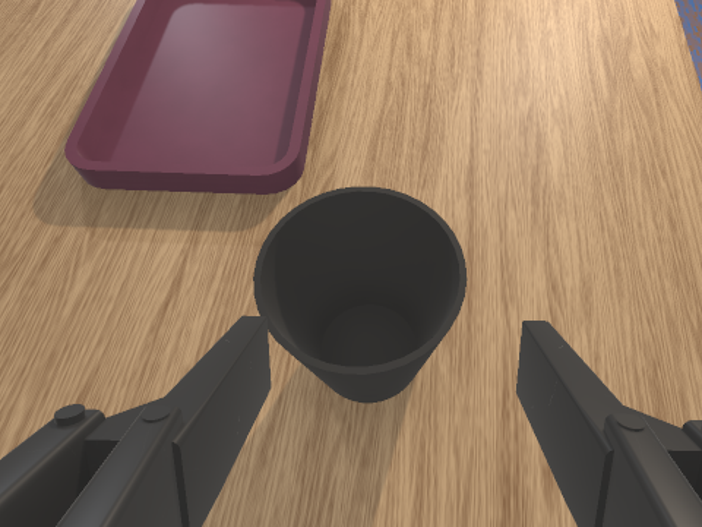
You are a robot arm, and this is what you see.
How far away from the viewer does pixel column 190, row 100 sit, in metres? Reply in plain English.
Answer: The depth of pixel column 190, row 100 is 0.409 metres.
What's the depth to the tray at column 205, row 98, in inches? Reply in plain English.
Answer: From where the picture was taken, the tray at column 205, row 98 is about 16.1 inches away.
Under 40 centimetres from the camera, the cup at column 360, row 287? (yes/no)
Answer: Yes
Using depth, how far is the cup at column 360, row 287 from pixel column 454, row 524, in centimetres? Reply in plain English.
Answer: The 3D distance between the cup at column 360, row 287 and pixel column 454, row 524 comes to 13.6 centimetres.
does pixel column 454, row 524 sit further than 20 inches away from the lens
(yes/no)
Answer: No
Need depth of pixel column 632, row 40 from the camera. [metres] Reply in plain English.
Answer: Seen from the camera, pixel column 632, row 40 lies at a depth of 0.421 metres.
